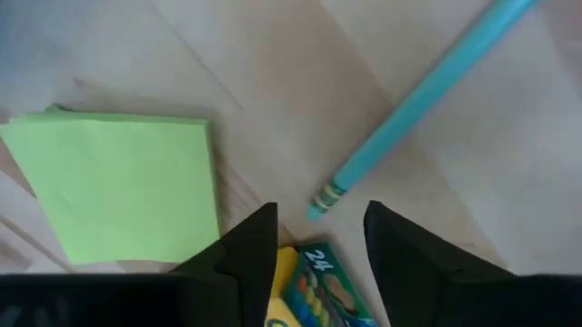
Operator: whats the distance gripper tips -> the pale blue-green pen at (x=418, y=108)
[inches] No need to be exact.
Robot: 2 in
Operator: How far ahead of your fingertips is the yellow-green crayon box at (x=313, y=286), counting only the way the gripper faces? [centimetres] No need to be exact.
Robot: 1 cm
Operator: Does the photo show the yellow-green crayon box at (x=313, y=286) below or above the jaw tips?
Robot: below
